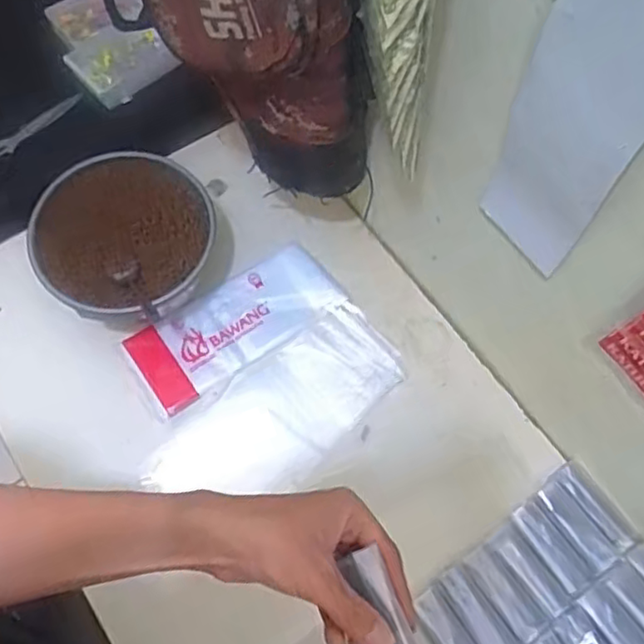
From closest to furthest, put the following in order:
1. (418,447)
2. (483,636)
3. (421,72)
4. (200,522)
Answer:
(200,522) < (421,72) < (483,636) < (418,447)

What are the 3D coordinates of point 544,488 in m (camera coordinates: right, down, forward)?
(0.238, 0.178, 0.688)

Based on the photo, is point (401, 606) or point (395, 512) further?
point (395, 512)

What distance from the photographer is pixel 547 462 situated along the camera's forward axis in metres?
0.711

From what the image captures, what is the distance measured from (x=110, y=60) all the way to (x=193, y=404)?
1.654 feet

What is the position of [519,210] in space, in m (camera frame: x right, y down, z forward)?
(0.172, -0.097, 0.560)

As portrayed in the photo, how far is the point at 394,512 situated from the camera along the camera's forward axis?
2.262 ft

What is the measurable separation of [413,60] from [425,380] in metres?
0.385

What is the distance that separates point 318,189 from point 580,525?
457 millimetres

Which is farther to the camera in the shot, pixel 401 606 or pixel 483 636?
pixel 483 636

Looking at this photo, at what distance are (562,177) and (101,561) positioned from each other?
410mm

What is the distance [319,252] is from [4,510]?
1.678 ft

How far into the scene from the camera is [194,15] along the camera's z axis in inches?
20.89

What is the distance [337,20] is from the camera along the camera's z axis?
0.529 meters

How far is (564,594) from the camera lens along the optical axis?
65.2 cm

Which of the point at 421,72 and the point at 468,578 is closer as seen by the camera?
the point at 421,72

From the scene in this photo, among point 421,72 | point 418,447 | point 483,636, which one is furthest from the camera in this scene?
point 418,447

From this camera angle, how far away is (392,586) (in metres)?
0.414

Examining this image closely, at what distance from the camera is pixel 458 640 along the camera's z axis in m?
0.638

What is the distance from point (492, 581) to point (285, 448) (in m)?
0.253

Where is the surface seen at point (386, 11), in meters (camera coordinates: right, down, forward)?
(0.044, -0.213, 0.443)

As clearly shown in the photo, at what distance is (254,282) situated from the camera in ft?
2.567

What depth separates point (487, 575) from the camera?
65.7cm
